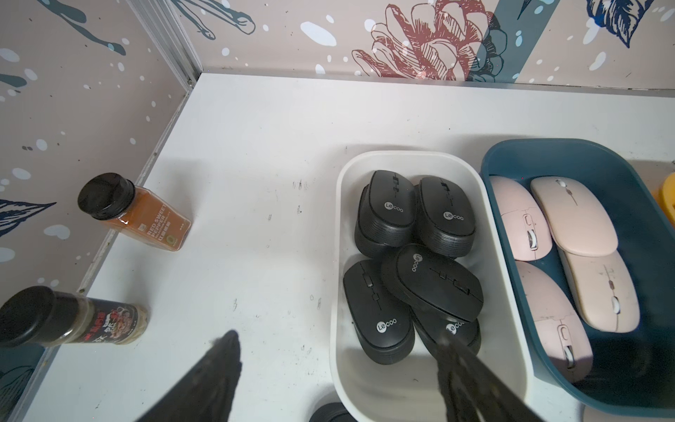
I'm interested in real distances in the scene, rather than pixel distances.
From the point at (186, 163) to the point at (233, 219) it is 13.0 cm.
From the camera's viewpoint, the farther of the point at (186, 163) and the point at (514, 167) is the point at (186, 163).
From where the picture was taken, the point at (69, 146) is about 31.6 cm away.
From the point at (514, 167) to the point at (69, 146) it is 59.2 cm.
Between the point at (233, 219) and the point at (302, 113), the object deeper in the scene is the point at (302, 113).
